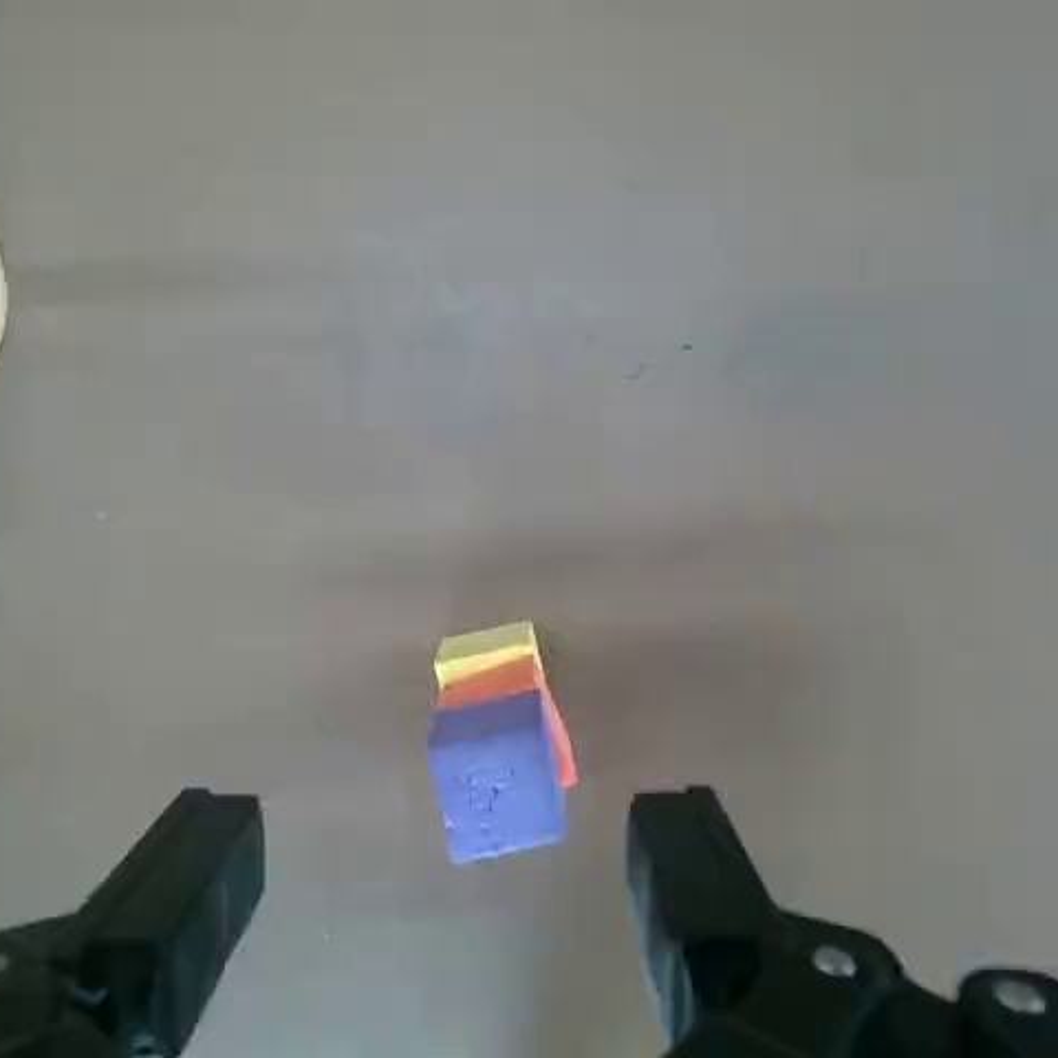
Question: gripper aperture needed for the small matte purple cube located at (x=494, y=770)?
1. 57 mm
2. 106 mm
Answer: 1

